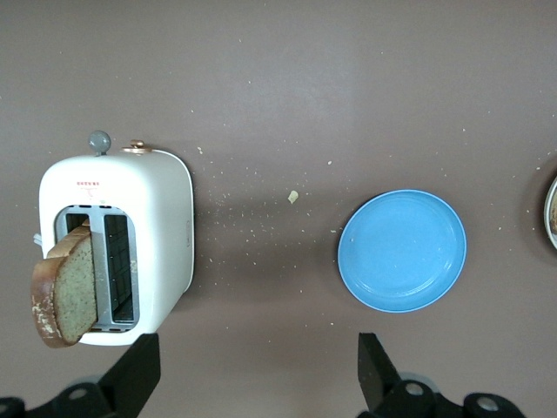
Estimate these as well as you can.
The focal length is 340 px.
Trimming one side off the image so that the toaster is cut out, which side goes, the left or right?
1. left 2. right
1
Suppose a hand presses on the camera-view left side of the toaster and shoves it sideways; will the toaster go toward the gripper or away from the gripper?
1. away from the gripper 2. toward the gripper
2
